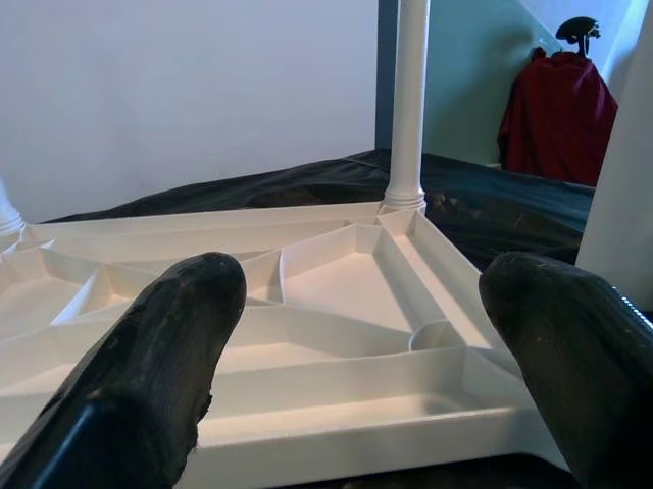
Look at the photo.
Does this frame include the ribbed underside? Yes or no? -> Yes.
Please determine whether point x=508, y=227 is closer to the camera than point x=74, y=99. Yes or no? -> Yes.
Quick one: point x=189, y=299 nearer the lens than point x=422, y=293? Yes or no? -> Yes.
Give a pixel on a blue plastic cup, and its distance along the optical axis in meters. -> Blue plastic cup not found.
